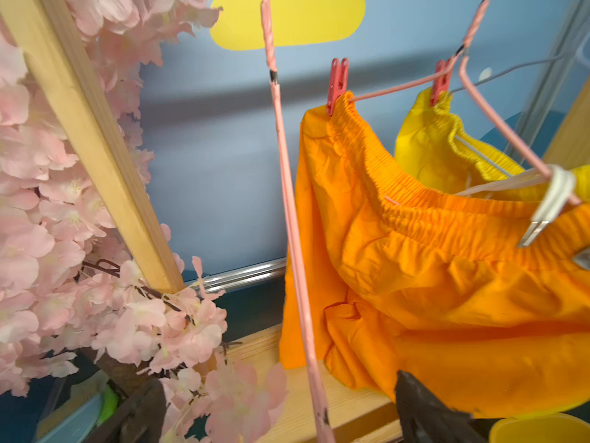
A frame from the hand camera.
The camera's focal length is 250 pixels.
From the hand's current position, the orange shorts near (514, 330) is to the right.
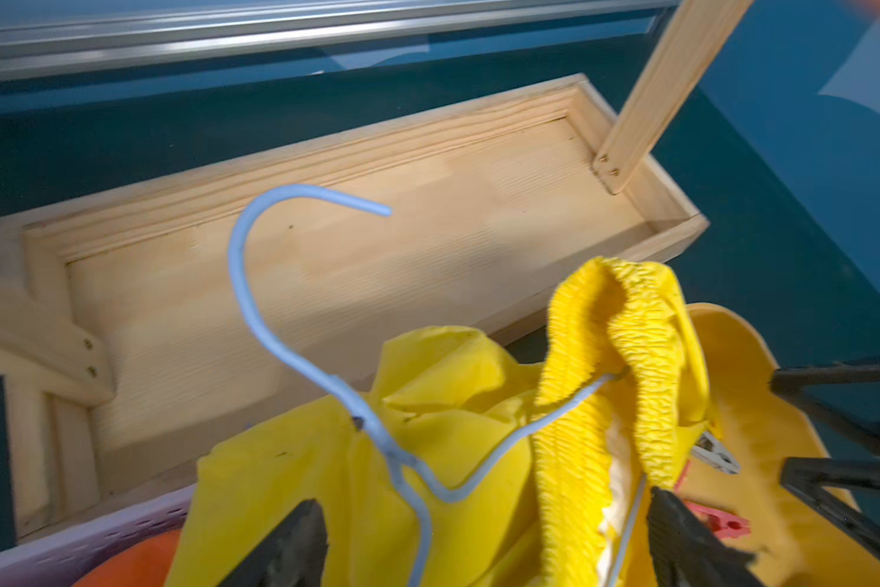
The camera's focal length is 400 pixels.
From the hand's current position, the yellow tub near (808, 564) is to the right.
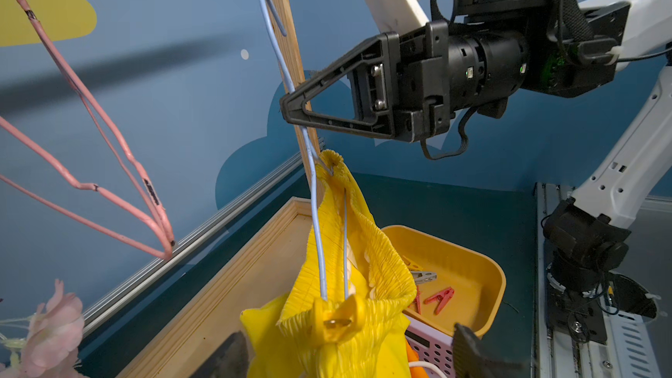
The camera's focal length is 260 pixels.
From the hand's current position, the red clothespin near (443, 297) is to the right.
